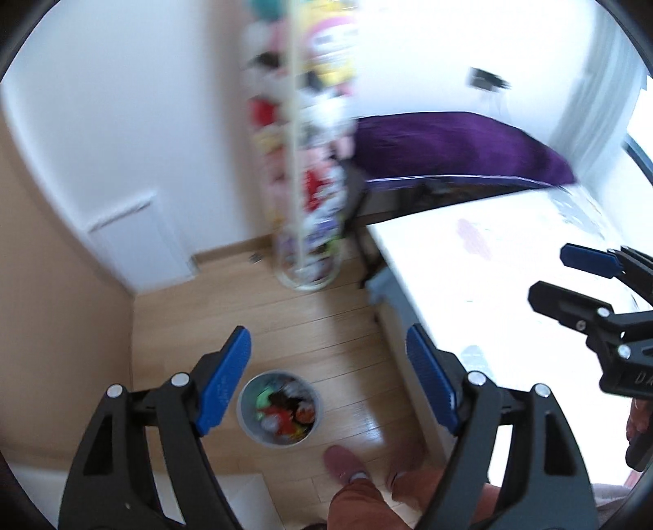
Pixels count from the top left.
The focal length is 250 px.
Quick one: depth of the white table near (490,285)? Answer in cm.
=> I'd estimate 52.9 cm.
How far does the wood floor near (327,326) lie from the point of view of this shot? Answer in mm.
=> Close to 978 mm.
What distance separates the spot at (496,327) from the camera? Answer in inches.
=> Roughly 18.5 in.
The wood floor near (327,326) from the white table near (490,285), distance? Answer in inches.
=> I'd say 25.1 in.
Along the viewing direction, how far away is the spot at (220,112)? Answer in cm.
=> 60.8 cm, roughly.
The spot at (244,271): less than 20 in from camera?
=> no
